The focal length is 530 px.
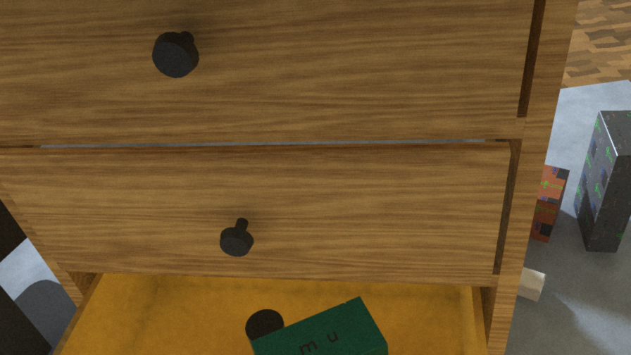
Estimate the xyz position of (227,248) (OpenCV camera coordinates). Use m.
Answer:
(-0.071, 0.057, 0.423)

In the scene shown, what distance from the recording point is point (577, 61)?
2.609 m

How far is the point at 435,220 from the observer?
0.409 meters

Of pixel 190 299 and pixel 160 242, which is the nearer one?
pixel 160 242

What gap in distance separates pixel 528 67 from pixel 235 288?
1.565ft

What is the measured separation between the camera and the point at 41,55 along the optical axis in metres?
0.356

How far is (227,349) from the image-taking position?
2.046 ft

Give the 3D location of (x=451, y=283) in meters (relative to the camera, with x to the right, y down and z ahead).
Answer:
(0.123, 0.096, 0.476)

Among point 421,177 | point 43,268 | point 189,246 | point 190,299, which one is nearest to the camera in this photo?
point 421,177

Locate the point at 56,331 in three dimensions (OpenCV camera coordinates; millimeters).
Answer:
(-338, 201, 687)

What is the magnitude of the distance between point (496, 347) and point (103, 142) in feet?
1.381

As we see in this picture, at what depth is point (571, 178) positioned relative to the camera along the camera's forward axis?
2.611 ft

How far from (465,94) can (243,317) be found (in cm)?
43.6

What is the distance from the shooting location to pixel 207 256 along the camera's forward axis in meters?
0.479

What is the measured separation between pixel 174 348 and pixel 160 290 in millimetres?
96

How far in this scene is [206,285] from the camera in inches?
27.39

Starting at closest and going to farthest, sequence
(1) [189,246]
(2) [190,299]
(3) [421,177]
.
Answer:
(3) [421,177] → (1) [189,246] → (2) [190,299]

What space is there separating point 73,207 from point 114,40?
0.184 m

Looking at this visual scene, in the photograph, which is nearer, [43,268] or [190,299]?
[190,299]

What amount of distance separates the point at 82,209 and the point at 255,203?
0.522 feet

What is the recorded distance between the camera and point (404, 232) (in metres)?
0.423

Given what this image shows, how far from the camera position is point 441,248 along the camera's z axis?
1.411ft
